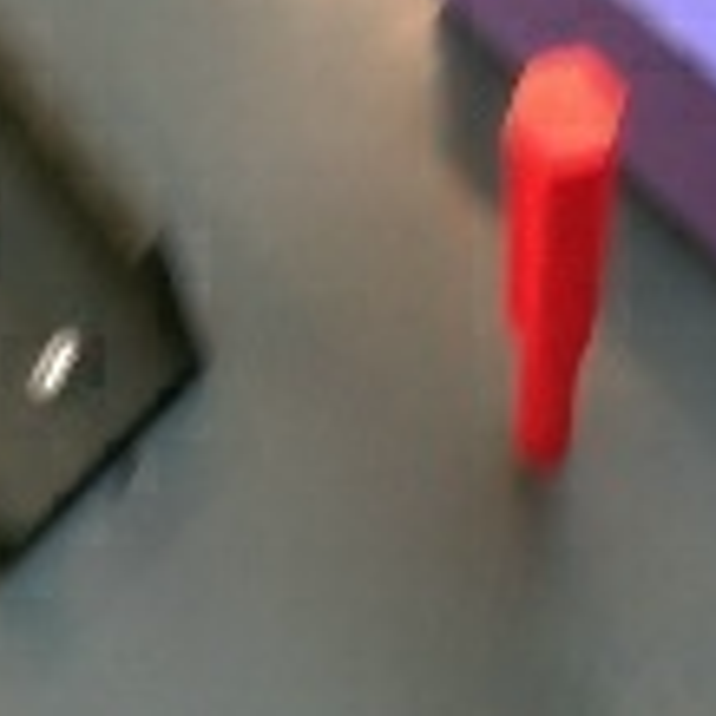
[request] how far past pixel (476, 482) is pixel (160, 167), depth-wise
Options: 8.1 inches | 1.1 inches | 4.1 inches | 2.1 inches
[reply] 2.1 inches
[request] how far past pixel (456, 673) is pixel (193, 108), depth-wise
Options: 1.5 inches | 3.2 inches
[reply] 3.2 inches
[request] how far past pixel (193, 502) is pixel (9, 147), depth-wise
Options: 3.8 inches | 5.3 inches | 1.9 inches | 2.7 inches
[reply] 1.9 inches
